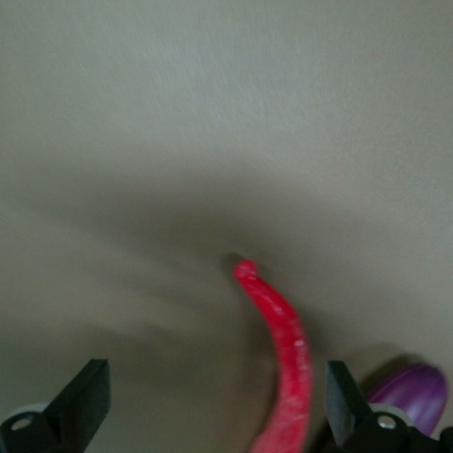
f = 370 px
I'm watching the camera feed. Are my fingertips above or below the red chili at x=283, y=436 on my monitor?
Above.
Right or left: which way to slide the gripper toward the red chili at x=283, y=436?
Right.
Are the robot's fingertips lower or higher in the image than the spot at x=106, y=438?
Higher.
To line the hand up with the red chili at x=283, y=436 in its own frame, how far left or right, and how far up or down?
Right: 1.3 inches / down: 2.2 inches.
